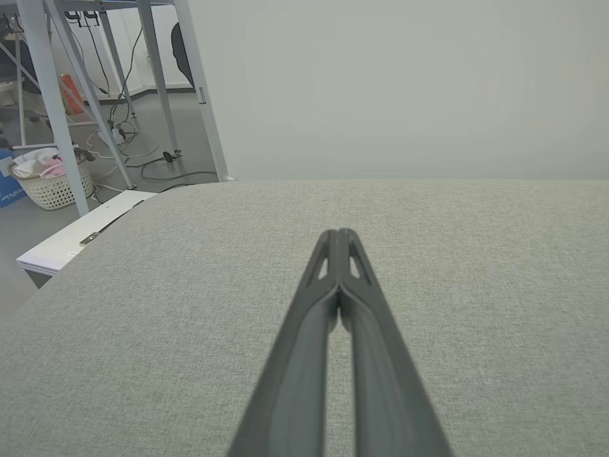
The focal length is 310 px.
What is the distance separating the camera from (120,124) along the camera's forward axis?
220.6cm

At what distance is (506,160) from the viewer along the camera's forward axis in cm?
63.1

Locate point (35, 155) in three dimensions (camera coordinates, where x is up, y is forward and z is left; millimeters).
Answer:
(301, 1296, 1098)

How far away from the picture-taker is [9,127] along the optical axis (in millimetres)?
2251

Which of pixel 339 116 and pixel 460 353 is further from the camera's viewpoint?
pixel 339 116

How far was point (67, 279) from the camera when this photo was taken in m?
0.354

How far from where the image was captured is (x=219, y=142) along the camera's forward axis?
75.5cm

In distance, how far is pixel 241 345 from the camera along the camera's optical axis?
25.2 cm

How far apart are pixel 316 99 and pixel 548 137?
1.594 ft

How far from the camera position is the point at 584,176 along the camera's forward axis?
615 millimetres

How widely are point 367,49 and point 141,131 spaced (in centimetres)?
204.4

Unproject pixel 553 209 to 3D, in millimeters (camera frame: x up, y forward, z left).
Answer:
(24, 352, -305)

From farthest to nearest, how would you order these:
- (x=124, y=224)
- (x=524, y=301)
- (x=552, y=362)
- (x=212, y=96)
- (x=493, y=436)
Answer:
(x=212, y=96) > (x=124, y=224) > (x=524, y=301) > (x=552, y=362) > (x=493, y=436)

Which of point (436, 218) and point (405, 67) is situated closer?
point (436, 218)

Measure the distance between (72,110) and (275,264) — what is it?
3.245 meters

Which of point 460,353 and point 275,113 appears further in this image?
point 275,113

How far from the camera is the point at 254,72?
63.4cm

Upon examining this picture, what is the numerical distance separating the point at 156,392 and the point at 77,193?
1.108 meters

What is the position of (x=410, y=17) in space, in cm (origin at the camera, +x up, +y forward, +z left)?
(37.6, 51.8, -18.8)

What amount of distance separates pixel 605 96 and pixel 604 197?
307mm

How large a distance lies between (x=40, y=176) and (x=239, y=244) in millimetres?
1306

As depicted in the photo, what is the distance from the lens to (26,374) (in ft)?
0.830

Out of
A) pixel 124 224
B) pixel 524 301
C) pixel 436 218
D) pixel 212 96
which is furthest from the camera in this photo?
pixel 212 96
